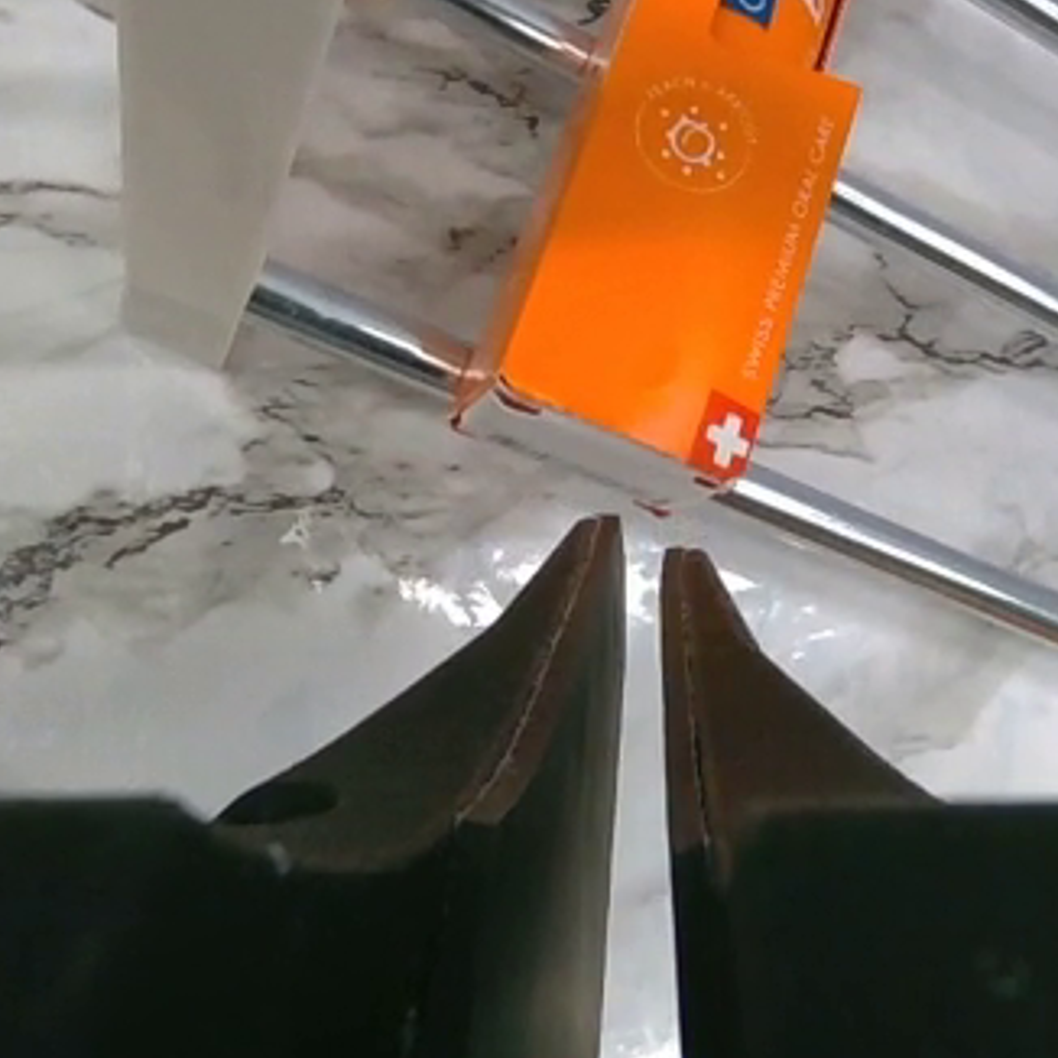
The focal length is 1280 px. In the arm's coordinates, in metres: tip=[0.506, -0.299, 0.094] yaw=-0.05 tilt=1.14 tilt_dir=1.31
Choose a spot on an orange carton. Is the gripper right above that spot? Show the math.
Orange carton: at (640, 322)
Going straight down, the gripper lands at: (476, 618)
Gap right in the image ≈ 0.003 m
Gap up in the image ≈ 0.033 m
Image right, in the arm's axes = (cos(yaw), sin(yaw)) = (cos(-0.05), sin(-0.05)) = (0.999, -0.050)
Image up, in the arm's axes = (-sin(yaw), cos(yaw)) = (0.050, 0.999)
Move = gap right × image right + gap up × image up = 0.003 × (0.999, -0.050) + 0.033 × (0.050, 0.999) = (0.005, 0.033) m
New position = tip + move = (0.506, -0.299) + (0.005, 0.033) = (0.511, -0.266) m
Length of the move = √(0.005² + 0.033²) = 0.033 m
Lined up (within 0.02 m)? 0.033 ≥ 0.02, so no
